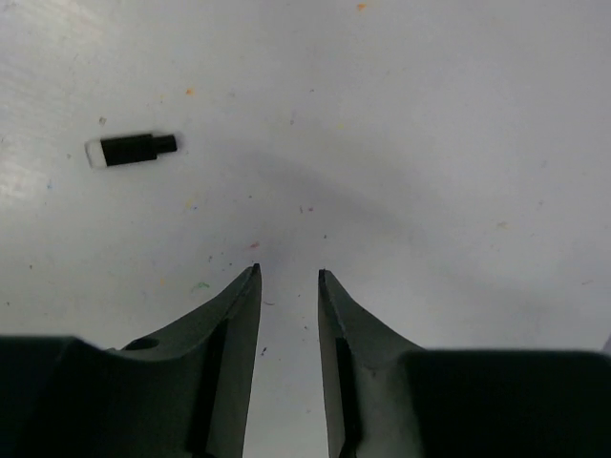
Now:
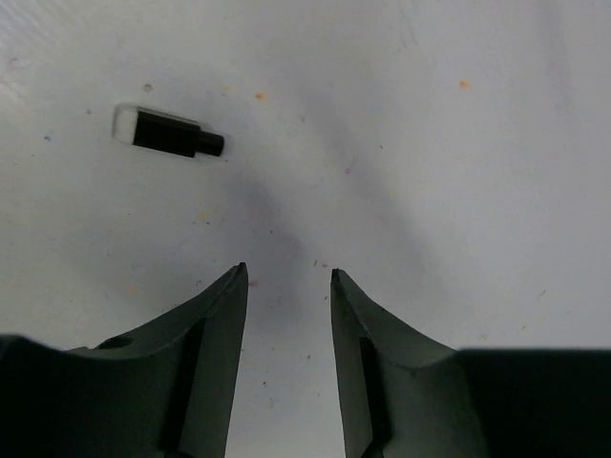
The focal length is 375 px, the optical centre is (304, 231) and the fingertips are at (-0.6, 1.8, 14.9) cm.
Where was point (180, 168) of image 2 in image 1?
[152, 171]
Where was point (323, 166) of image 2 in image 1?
[268, 126]
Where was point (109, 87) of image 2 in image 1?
[75, 132]
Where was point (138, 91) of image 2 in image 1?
[96, 126]
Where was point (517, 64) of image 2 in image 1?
out of view
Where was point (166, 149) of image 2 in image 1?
[133, 160]
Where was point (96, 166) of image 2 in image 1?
[91, 193]
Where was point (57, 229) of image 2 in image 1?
[86, 252]
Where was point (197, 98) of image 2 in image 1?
[141, 113]
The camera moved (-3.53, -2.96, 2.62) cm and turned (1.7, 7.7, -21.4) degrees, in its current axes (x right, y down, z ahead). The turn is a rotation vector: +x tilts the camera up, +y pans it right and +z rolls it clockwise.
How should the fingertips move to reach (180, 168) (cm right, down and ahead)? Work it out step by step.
Match in image 1: (152, 171)
Lens distortion: small
Without the rotation = (152, 171) rotated by (-1.7, -7.7, 21.4) degrees = (125, 115)
Parallax in x = 125 - 180 = -55 px
Pixels from centre = 125 - 304 = -179 px
Depth = (focal length · move right - pixels from centre · move ahead) / parallax = (375 · (-3.53) - (-179) · 2.62) / (-55) = (-1323.75 - (-468.98)) / (-55) = -854.77 / (-55) = 15.5 cm
Right of the camera = (x - centre x) · depth / focal length = (180 - 304) · 15.5 / 375 = -5.1 cm
Down from the camera = (y - centre y) · depth / focal length = (168 - 231) · 15.5 / 375 = -2.6 cm
From the fingertips = (right, down, depth) - fingertips = (-5.1, -2.6, 15.5) - (-0.6, 1.8, 14.9) = (-4.5, -4.4, 0.6) cm
Between the fingers? no
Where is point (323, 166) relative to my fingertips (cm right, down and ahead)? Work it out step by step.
Match in image 1: (268, 126)
Lens distortion: small
Without the rotation = (268, 126) rotated by (-1.7, -7.7, 21.4) degrees = (257, 121)
Parallax in x = 257 - 323 = -66 px
Pixels from centre = 257 - 304 = -47 px
Depth = (focal length · move right - pixels from centre · move ahead) / parallax = (375 · (-3.53) - (-47) · 2.62) / (-66) = (-1323.75 - (-123.14)) / (-66) = -1200.61 / (-66) = 18.2 cm
Right of the camera = (x - centre x) · depth / focal length = (323 - 304) · 18.2 / 375 = 0.9 cm
Down from the camera = (y - centre y) · depth / focal length = (166 - 231) · 18.2 / 375 = -3.2 cm
From the fingertips = (right, down, depth) - fingertips = (0.9, -3.2, 18.2) - (-0.6, 1.8, 14.9) = (1.5, -5.0, 3.3) cm
Between the fingers? no
